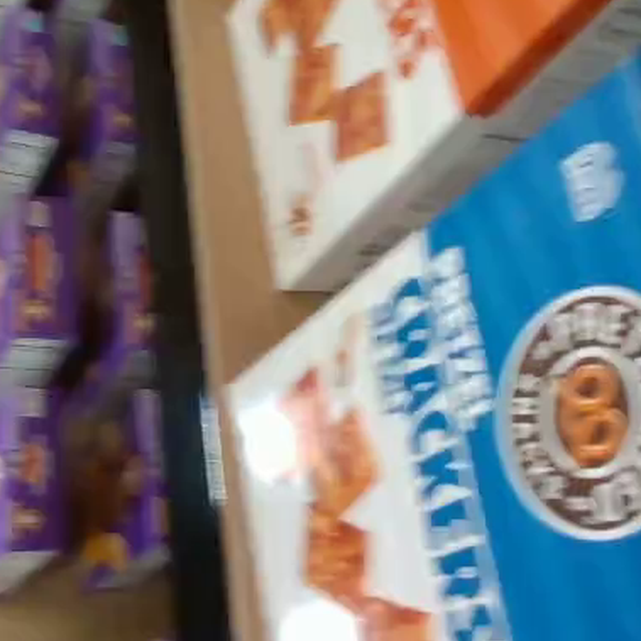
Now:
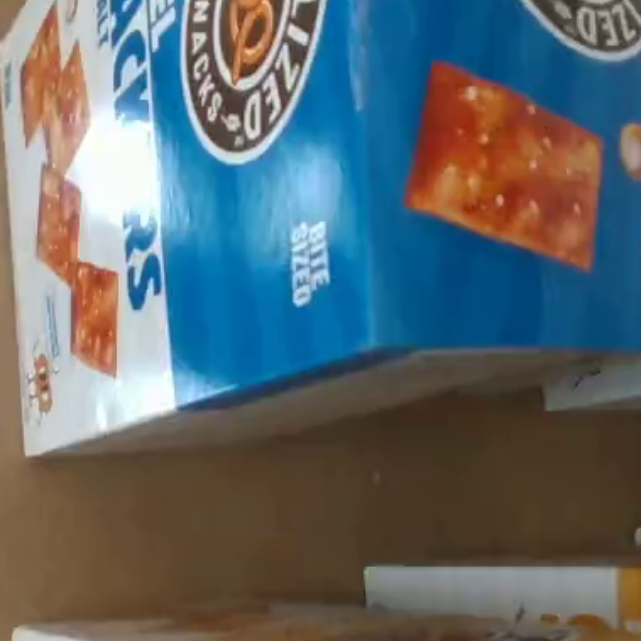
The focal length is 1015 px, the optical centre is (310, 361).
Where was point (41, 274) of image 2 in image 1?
[307, 600]
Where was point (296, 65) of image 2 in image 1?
out of view
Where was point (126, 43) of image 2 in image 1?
[425, 417]
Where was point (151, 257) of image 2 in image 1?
[480, 607]
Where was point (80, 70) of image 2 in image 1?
[361, 430]
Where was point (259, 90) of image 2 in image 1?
[612, 482]
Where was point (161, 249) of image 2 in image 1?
[500, 603]
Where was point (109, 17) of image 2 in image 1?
[401, 393]
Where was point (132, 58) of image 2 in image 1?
[435, 431]
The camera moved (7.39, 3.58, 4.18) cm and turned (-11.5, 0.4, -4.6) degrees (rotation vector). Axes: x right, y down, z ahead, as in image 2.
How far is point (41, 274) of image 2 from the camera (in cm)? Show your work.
Match in image 1: (307, 600)
Lens distortion: small
With the camera's turn undone = (307, 600) rotated by (11.5, -0.4, 4.6) degrees = (289, 391)
Disparity in x = 289 − 41 = 248 px
Pixels from centre = 289 − 310 = -21 px
Depth = (focal length × move right − pixels from centre × move ahead) / disparity = (1015 × 7.39 − (-21) × 4.18) / 248 = (7500.85 − (-87.78)) / 248 = 7588.63 / 248 = 30.6 cm
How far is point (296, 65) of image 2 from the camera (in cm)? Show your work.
Match in image 1: out of view, so can't triangulate
Depth ≈ 17.3 cm
